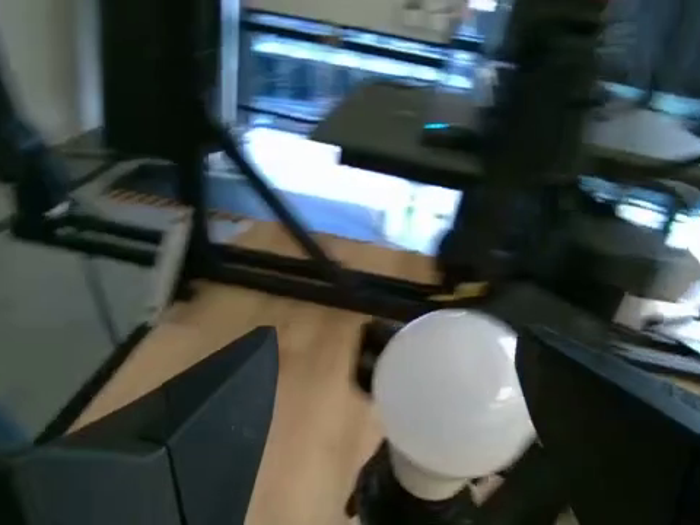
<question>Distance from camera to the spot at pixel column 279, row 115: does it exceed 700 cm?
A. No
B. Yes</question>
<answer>A</answer>
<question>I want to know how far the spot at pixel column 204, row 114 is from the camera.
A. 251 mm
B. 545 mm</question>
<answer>B</answer>
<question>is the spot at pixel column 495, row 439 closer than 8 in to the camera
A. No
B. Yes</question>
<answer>B</answer>
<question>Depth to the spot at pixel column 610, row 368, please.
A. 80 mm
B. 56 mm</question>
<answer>A</answer>
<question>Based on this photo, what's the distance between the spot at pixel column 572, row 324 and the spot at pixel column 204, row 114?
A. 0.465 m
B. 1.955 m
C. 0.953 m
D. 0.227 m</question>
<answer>A</answer>
